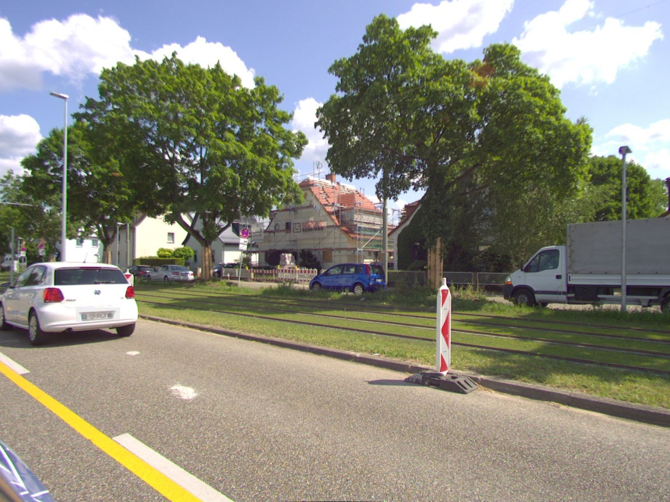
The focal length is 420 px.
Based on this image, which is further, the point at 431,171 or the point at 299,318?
the point at 431,171

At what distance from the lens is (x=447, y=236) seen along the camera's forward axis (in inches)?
652

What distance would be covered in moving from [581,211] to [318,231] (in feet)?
73.9

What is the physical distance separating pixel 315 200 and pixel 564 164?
28.1 meters

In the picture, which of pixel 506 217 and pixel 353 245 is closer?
pixel 506 217

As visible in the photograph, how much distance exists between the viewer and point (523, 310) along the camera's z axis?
1243 cm

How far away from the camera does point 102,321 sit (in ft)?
22.2

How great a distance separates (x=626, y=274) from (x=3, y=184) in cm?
5769

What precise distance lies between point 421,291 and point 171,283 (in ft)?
67.0

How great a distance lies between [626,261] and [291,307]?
10.1 metres

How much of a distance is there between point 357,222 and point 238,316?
26392mm

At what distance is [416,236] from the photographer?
106 ft

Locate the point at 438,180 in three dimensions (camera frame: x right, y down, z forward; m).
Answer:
(4.05, -2.69, 16.28)

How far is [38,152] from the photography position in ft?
116

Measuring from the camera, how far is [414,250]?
32984 millimetres

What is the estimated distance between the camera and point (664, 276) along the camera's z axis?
11.6 m

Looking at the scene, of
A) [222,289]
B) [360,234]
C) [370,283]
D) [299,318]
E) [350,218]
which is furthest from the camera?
[350,218]

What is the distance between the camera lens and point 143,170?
2486 centimetres

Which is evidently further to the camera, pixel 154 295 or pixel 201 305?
pixel 201 305

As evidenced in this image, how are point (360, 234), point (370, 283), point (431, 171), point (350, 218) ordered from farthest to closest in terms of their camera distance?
point (350, 218), point (360, 234), point (370, 283), point (431, 171)

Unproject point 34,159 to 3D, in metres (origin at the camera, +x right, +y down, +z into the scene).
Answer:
(-25.17, -7.50, 35.14)

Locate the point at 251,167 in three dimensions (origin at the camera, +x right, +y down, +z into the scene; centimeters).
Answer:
(-471, -461, 2361)

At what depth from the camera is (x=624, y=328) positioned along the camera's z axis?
9761mm
